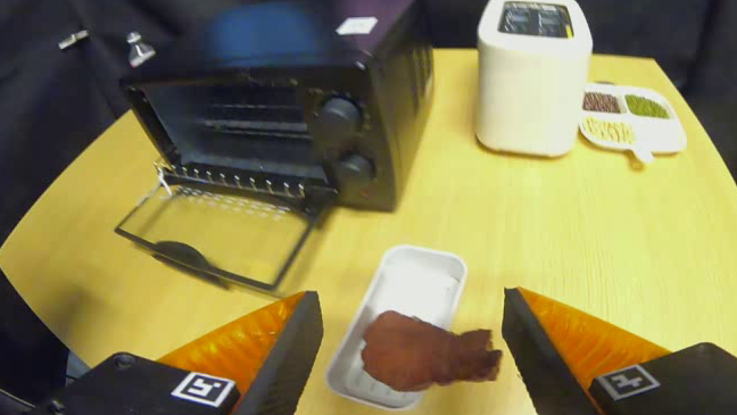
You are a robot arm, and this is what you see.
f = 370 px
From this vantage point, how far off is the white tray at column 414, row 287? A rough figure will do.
12 inches
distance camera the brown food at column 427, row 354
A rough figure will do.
9 inches
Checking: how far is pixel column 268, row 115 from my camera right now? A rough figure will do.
19 inches
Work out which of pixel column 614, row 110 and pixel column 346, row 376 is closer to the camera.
Pixel column 346, row 376
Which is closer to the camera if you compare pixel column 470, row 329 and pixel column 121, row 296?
Pixel column 470, row 329
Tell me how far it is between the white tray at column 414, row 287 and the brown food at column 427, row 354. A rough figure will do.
4 inches
